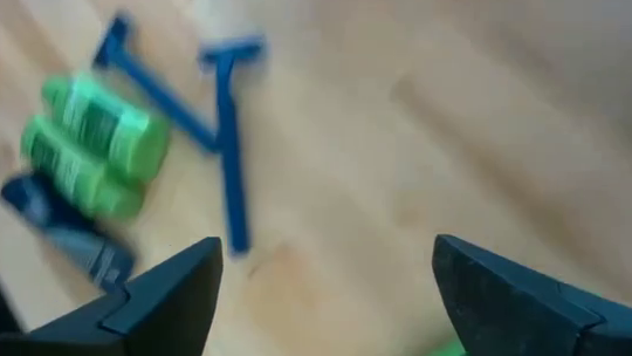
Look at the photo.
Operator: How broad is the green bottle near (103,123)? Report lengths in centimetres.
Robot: approximately 3.7 cm
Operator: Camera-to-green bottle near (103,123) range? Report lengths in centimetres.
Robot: approximately 22.2 cm
